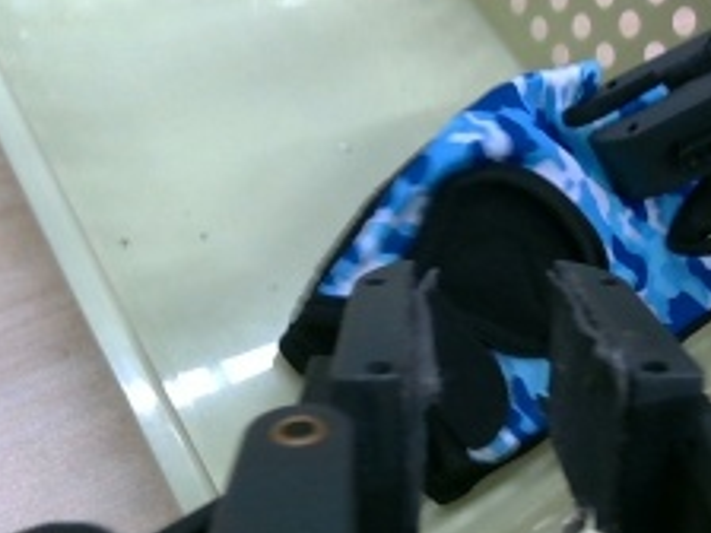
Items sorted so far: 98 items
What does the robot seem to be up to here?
It seems to be picking up or placing a fabric item in a plastic bin.

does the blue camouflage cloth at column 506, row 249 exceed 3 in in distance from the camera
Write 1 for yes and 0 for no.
1

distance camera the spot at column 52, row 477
About 7.0 in

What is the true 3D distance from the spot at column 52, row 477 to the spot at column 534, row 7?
About 9.1 in

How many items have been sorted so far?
98 items

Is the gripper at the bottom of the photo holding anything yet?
It doesn't clearly seem to be holding anything, though its open jaws are over a patterned fabric item.

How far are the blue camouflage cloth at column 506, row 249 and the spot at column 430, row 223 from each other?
About 0.9 in

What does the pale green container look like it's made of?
It looks like it's made of smooth, shiny plastic.

